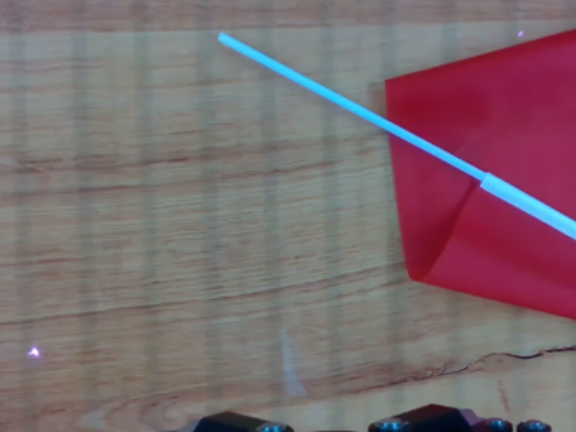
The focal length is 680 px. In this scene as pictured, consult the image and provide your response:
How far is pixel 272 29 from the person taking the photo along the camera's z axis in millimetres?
447

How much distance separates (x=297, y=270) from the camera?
17.48 inches

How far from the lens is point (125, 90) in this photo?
45.2 centimetres

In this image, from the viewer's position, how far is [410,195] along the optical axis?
1.443 ft

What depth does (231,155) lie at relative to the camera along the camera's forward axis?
0.447 m

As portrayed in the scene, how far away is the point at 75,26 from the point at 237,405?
10.52 inches

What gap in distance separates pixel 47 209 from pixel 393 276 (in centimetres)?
22.9

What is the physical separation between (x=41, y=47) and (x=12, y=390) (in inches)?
8.78

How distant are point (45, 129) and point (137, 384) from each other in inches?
6.91

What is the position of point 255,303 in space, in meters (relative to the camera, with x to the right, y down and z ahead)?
(-0.021, 0.058, 0.445)

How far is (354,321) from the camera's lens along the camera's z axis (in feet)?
1.448

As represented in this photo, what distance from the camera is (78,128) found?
45.3 cm

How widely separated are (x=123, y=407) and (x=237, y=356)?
0.081 m

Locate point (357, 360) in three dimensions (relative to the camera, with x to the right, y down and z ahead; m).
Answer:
(0.046, 0.095, 0.441)

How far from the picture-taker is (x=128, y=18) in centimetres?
45.2

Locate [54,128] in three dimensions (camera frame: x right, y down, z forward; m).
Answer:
(-0.150, -0.056, 0.454)

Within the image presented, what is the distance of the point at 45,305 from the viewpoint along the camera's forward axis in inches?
17.81

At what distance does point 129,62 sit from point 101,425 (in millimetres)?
237
